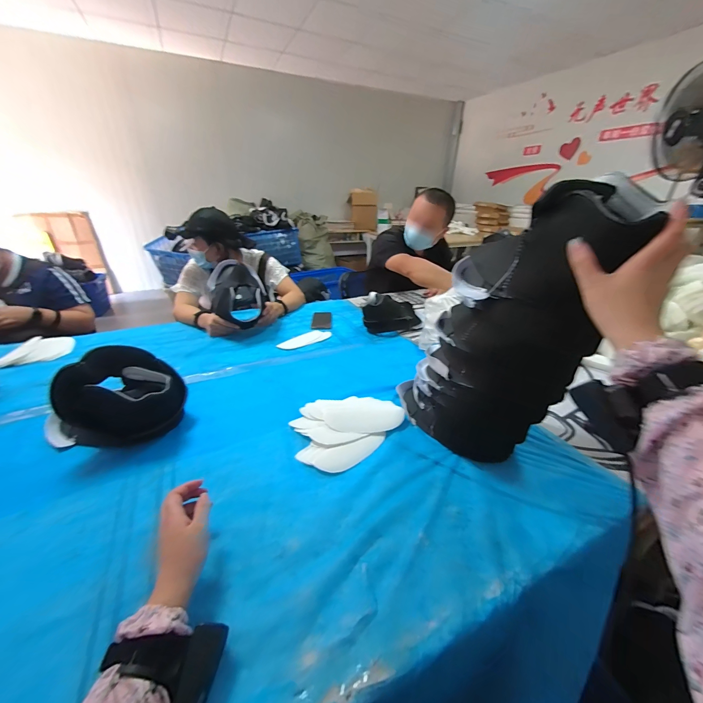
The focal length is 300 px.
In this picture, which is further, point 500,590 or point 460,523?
point 460,523

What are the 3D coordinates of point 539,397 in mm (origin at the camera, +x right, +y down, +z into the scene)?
(329, 81, 533)

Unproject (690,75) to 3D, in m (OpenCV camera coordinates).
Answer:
(1.343, -1.091, 1.205)

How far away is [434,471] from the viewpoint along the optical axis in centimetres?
55.3

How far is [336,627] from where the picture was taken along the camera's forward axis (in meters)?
0.35

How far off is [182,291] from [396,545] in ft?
4.27

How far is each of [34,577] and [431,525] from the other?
54.8 cm

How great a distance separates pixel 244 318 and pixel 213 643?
0.84 metres

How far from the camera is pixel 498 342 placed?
558mm

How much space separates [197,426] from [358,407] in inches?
13.84

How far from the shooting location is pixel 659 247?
0.31m

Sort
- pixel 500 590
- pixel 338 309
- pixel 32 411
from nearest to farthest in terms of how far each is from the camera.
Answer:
pixel 500 590 < pixel 32 411 < pixel 338 309

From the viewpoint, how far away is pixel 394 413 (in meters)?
0.68

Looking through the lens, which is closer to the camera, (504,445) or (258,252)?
(504,445)

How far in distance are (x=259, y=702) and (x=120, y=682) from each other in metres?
0.13

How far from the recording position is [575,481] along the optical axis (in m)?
0.57

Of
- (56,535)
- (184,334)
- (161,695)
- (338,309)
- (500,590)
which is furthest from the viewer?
(338,309)

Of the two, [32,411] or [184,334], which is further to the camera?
[184,334]

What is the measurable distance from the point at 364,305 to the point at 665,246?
0.83 meters

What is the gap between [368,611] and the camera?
0.37 metres

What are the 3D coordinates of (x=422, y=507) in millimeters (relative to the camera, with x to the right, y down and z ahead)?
(114, 248, 484)

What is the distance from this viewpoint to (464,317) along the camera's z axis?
0.56m

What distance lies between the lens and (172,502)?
412mm
